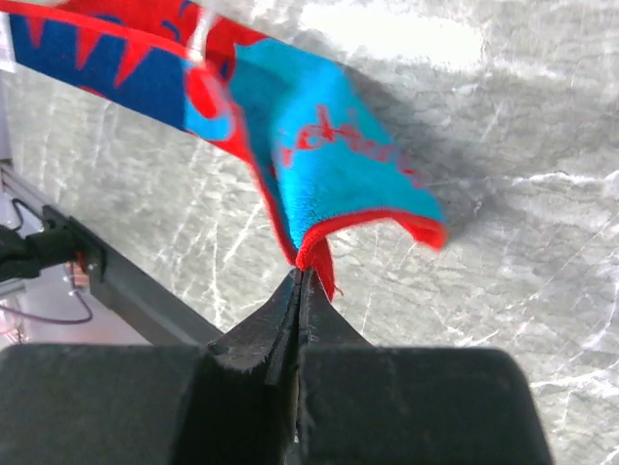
<question>Relative to pixel column 259, row 356, how far back does pixel column 115, row 57 sit?</question>
<answer>approx. 26.7 cm</answer>
<question>How far is pixel column 119, row 321 from where the picture was taken?</question>
<answer>approx. 66.3 cm</answer>
<question>Identify whichever of pixel column 53, row 281 and pixel column 549, row 420 lies farther from the camera.</question>
<answer>pixel column 53, row 281</answer>
<question>Which is further off, pixel column 122, row 310 or pixel column 360, row 120?</question>
<answer>pixel column 122, row 310</answer>
<question>Based on this photo, what's the distance between pixel column 549, row 420 and pixel column 259, row 356?</question>
<answer>approx. 31.8 cm</answer>
<question>dist pixel column 360, row 120 to pixel column 119, row 321?</question>
<answer>approx. 57.5 cm</answer>
